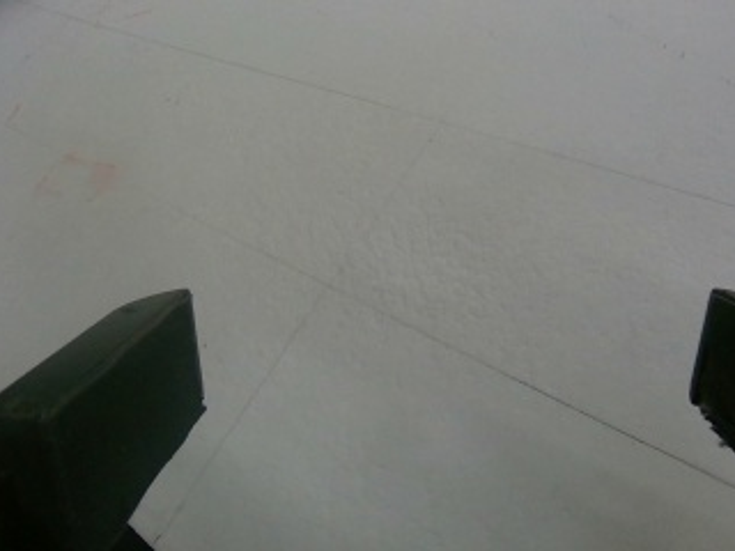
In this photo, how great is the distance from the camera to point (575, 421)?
15.5cm

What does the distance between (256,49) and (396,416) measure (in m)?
0.226

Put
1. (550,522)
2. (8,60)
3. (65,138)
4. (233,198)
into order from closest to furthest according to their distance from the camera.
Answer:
(550,522)
(233,198)
(65,138)
(8,60)

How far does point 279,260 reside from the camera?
216mm

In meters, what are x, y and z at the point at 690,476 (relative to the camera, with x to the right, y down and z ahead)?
(0.095, 0.059, 0.140)

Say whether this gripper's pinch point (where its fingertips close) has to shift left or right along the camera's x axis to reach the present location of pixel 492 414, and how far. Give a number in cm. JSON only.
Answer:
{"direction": "right", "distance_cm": 2.6}

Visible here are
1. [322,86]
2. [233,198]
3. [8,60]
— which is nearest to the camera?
[233,198]

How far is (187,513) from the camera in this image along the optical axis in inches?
6.99

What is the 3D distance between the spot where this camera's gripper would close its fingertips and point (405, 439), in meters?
0.075

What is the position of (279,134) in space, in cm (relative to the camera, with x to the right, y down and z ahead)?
(-4.4, -7.0, 25.2)

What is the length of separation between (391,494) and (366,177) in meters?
0.131

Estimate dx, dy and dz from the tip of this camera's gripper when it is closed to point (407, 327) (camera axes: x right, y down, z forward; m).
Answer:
(-0.001, 0.013, 0.074)

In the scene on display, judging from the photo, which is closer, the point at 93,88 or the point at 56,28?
the point at 93,88

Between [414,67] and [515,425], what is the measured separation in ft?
0.586

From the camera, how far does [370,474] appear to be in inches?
6.53

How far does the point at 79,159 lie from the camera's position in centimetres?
28.5

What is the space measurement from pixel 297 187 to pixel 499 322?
11.3 centimetres

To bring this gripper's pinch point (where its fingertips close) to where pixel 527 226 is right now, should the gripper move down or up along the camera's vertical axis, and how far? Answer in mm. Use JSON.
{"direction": "up", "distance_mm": 26}

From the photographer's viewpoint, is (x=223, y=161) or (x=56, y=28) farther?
(x=56, y=28)

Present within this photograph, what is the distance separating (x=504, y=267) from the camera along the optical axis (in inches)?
7.33

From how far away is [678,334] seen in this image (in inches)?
6.23

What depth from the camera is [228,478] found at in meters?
0.179

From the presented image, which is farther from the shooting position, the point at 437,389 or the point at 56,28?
the point at 56,28

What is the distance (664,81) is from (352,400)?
0.611ft

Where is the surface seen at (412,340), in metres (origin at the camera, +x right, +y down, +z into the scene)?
(0.017, 0.024, 0.183)

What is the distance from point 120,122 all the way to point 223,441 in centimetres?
20.1

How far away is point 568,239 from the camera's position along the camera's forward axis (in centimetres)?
18.4
